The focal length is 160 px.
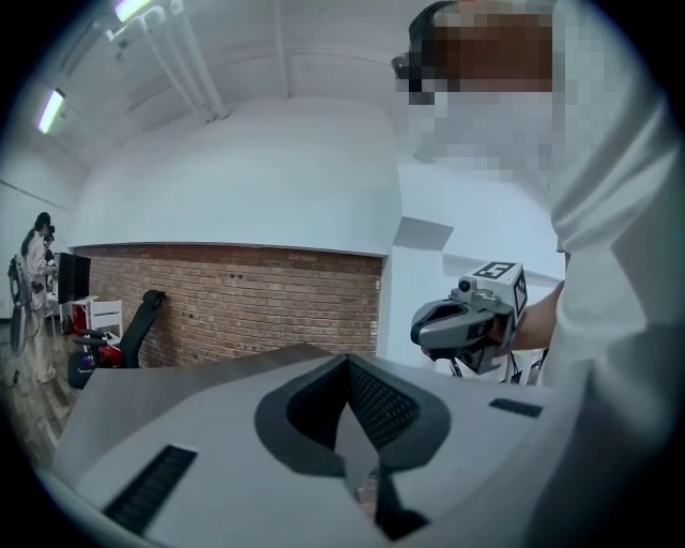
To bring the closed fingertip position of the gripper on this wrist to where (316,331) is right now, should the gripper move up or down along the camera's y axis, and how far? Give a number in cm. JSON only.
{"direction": "down", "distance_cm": 36.5}

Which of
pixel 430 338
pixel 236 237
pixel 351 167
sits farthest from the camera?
pixel 351 167

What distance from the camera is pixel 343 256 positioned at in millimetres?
1207

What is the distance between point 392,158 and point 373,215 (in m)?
0.62

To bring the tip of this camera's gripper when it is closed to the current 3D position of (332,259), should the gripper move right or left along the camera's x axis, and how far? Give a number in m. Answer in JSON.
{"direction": "left", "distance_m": 0.092}

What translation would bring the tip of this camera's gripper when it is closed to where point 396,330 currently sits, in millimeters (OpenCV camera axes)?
(343, 317, 900)

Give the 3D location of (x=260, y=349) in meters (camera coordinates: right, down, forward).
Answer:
(-0.624, 0.566, 1.075)

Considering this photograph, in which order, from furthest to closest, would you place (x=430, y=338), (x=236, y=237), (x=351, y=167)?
(x=351, y=167) > (x=236, y=237) > (x=430, y=338)

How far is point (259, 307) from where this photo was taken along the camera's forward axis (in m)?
1.10

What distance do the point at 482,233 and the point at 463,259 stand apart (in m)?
0.35

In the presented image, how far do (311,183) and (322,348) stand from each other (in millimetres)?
1221

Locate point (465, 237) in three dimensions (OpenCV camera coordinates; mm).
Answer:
(1040, -320, 1176)

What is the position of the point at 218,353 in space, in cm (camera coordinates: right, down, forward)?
(-99.1, 63.3, 102.1)

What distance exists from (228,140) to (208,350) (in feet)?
6.00

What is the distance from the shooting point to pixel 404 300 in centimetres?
103.6

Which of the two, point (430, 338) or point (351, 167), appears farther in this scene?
point (351, 167)

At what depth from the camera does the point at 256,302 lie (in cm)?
110.0

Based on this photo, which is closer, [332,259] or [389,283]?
[389,283]

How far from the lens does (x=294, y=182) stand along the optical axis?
1063mm

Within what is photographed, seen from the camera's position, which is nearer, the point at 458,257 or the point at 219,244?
the point at 219,244

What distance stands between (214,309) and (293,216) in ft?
3.09

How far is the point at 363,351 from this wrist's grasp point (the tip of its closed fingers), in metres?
1.20

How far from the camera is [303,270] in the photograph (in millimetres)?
1164

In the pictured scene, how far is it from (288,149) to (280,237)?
769mm

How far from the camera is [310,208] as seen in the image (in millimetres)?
1063

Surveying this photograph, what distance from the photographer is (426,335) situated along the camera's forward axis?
0.15m

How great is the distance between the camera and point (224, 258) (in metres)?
1.09
